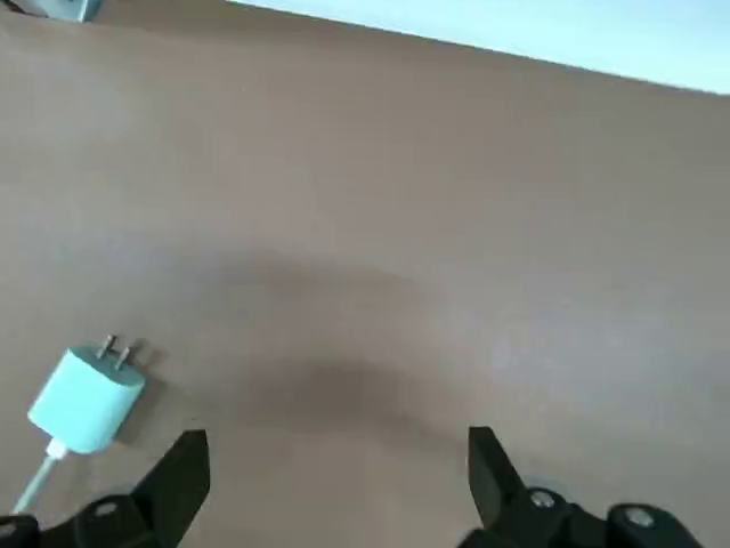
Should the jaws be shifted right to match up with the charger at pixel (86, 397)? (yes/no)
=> No.
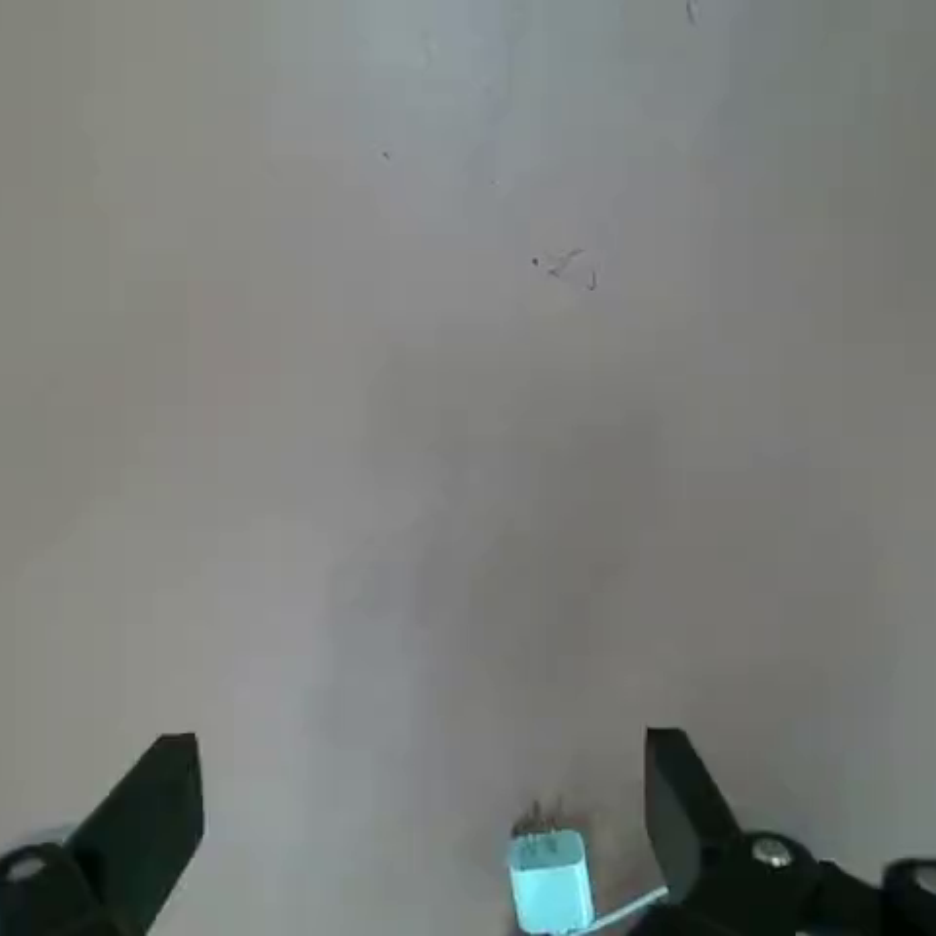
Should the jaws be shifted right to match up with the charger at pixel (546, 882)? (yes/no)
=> Yes.
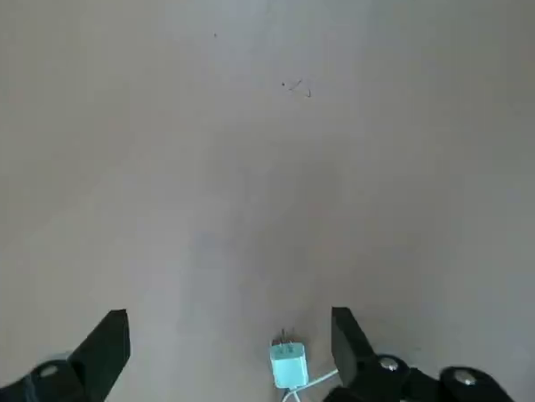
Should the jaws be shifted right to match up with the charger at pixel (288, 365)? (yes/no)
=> Yes.
